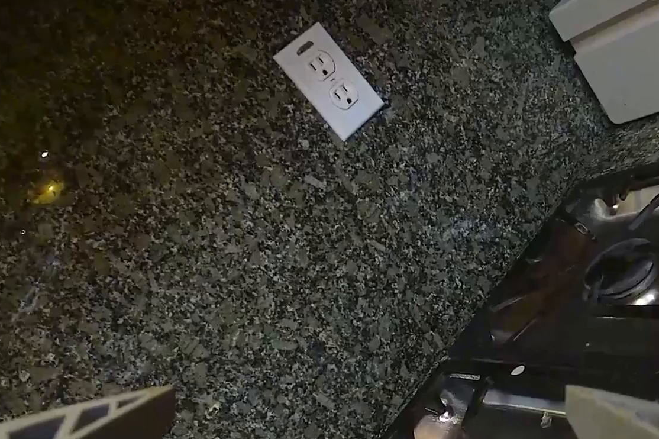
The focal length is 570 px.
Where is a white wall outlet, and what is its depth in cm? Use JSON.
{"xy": [313, 60], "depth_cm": 59.6}
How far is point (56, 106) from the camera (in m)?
0.483
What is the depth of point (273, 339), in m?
0.553
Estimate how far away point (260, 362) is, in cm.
54.6
